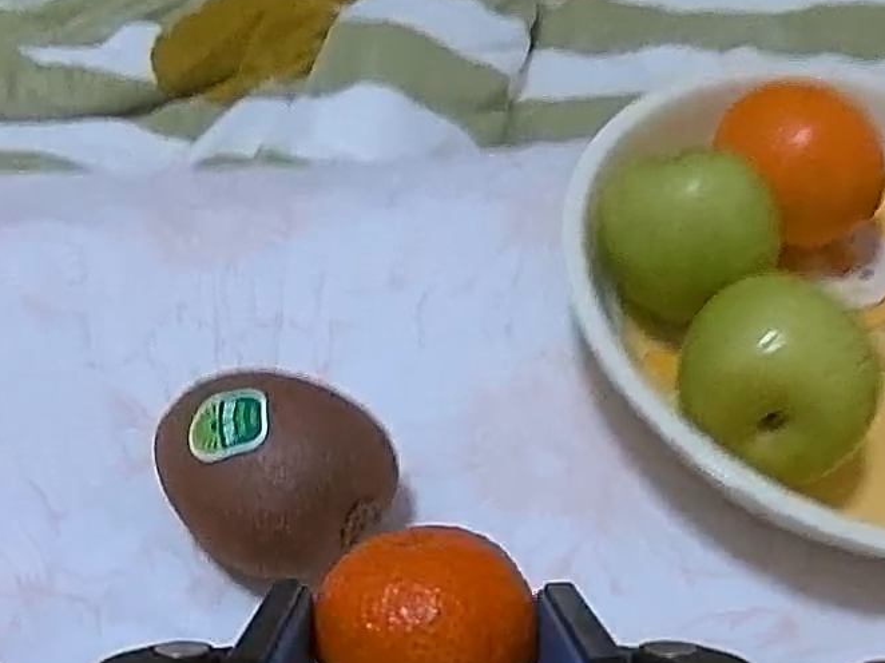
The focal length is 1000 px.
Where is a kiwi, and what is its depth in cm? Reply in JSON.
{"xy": [273, 467], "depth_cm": 22.9}
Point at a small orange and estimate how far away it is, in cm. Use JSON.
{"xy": [421, 618], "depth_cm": 13.0}
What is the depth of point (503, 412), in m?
0.28
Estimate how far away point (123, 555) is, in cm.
25.6
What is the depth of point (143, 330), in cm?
30.6
